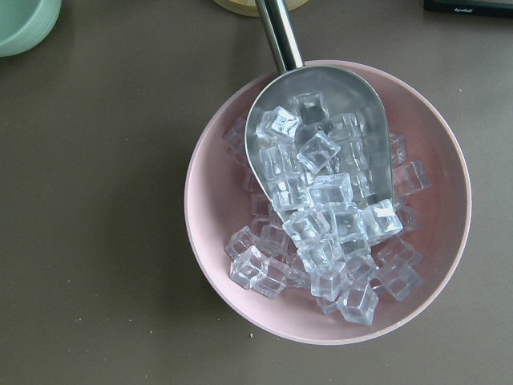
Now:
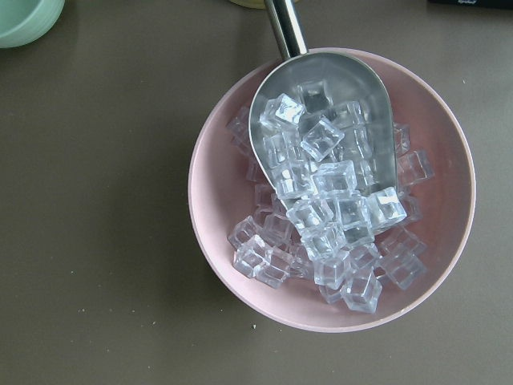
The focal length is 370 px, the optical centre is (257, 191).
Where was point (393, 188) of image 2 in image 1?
[389, 200]
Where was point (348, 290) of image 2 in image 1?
[344, 302]
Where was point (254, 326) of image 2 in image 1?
[251, 335]
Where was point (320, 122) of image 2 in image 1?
[316, 134]
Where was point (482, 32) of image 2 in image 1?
[479, 41]
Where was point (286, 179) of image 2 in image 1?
[282, 191]
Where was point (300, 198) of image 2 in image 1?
[297, 210]
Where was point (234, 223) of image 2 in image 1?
[231, 233]
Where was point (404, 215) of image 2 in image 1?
[400, 227]
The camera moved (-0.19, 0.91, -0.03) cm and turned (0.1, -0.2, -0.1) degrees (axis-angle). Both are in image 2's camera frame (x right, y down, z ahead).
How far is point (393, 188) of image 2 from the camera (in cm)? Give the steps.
In image 1: (389, 200)
Lens distortion: small
Without the rotation = (389, 200) rotated by (-0.1, 0.2, 0.1) degrees = (390, 201)
Shift in y = 201 − 188 = 13 px
Pixels from centre = 201 − 191 = 10 px
Depth = (focal length × move down − pixels from centre × move ahead) / shift = (370 × 0.91 − 10 × (-0.03)) / 13 = (336.7 − (-0.3)) / 13 = 337 / 13 = 25.9 cm
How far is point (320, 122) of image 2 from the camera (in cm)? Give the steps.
In image 1: (316, 134)
Lens distortion: small
Without the rotation = (316, 134) rotated by (-0.1, 0.2, 0.1) degrees = (317, 135)
Shift in y = 135 − 122 = 13 px
Pixels from centre = 135 − 191 = -56 px
Depth = (focal length × move down − pixels from centre × move ahead) / shift = (370 × 0.91 − (-56) × (-0.03)) / 13 = (336.7 − 1.68) / 13 = 335.02 / 13 = 25.8 cm
